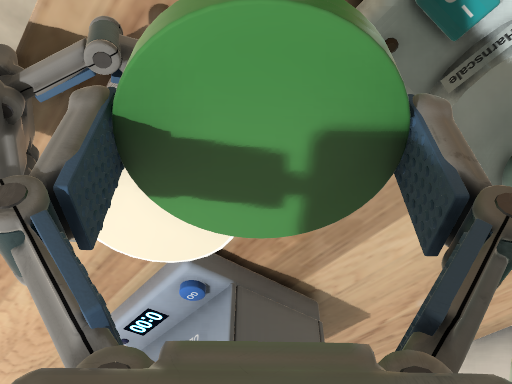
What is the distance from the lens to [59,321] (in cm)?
8.1

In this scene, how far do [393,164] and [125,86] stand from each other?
8.2 centimetres

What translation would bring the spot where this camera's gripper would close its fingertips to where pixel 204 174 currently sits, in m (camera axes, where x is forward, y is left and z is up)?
(0.001, 0.018, -0.014)

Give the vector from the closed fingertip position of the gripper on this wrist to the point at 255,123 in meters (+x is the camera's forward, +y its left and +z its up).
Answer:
(-0.013, 0.002, 0.000)

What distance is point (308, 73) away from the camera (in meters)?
0.111

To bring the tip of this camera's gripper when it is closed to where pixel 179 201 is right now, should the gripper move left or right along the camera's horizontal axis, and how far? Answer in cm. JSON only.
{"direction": "left", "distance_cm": 2.8}

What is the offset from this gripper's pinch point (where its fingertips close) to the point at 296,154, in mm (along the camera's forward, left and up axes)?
(-5, -11, -8)

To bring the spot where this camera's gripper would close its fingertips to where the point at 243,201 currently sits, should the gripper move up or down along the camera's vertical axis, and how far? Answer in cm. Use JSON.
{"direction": "down", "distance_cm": 2.3}

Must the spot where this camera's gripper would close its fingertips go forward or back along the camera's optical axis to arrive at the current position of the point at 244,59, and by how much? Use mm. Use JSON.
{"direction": "back", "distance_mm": 27}

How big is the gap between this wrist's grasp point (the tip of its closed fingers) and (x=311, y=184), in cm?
2.4

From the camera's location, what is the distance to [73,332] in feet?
0.257

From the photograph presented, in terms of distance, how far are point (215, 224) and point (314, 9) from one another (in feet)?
0.269

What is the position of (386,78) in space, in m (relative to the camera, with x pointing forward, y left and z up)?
(0.112, -0.034, 0.030)

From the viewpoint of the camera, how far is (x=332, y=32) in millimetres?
103

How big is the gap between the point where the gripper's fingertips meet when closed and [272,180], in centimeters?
1.7

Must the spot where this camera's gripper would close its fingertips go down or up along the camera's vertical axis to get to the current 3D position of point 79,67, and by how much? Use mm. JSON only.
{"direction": "up", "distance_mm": 34}

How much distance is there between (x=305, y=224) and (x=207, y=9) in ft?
0.269

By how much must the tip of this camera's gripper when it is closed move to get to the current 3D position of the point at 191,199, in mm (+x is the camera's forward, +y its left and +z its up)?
(10, 23, -22)

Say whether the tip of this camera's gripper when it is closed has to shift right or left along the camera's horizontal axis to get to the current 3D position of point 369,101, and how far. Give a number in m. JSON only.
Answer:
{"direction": "right", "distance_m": 0.030}

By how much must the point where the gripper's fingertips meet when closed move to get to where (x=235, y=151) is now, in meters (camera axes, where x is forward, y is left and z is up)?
(-0.005, 0.008, -0.008)
